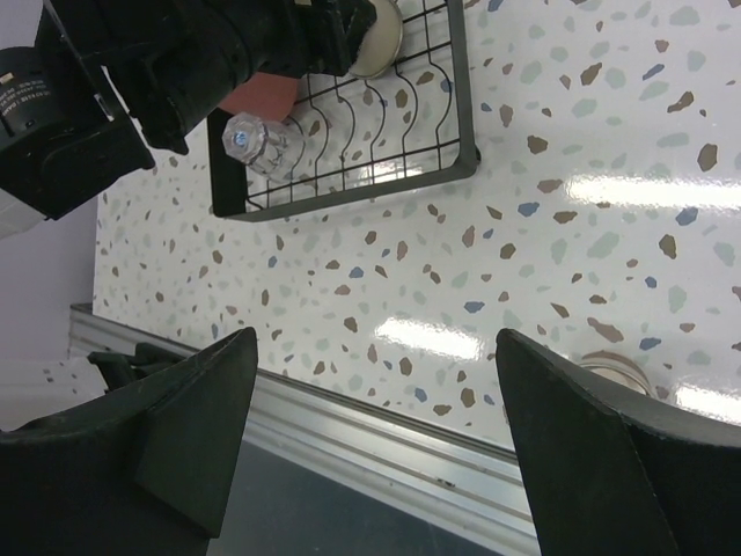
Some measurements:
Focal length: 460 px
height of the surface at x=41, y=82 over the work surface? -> about 30 cm
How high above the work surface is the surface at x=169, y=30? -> about 27 cm
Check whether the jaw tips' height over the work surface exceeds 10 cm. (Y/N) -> Y
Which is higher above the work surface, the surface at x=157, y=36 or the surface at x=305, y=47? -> the surface at x=157, y=36
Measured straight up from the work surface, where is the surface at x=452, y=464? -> about 0 cm
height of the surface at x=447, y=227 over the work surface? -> about 0 cm
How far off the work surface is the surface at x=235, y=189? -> about 4 cm
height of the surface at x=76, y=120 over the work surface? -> about 29 cm
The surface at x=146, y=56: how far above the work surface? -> about 27 cm
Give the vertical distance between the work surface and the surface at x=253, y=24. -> about 20 cm
